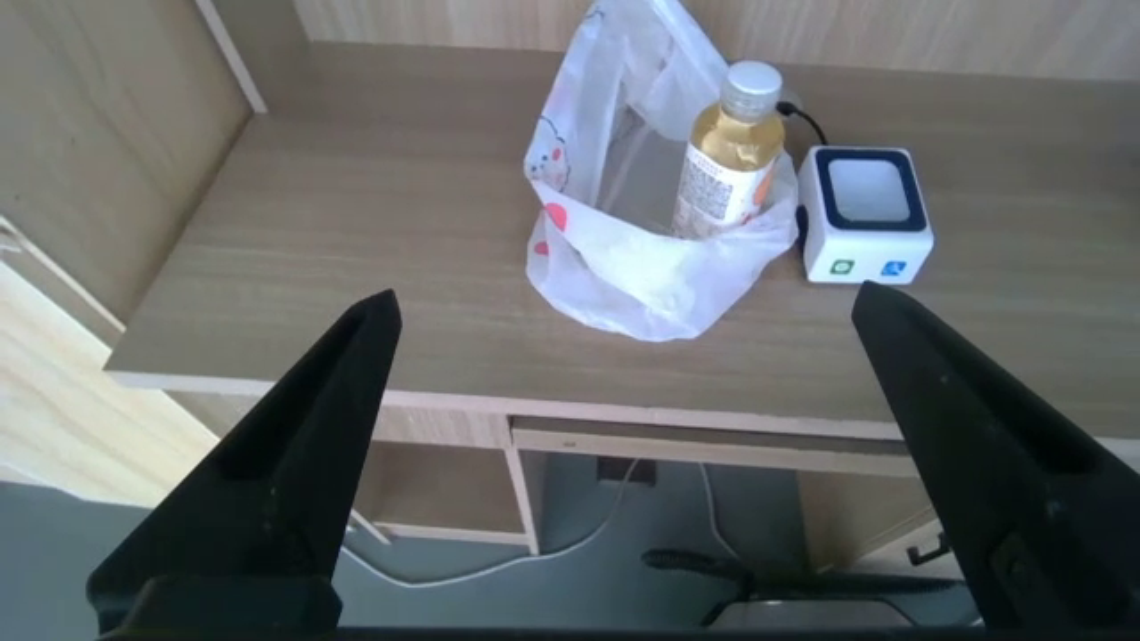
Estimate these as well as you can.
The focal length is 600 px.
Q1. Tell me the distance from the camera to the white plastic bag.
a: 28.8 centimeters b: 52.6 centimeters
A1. b

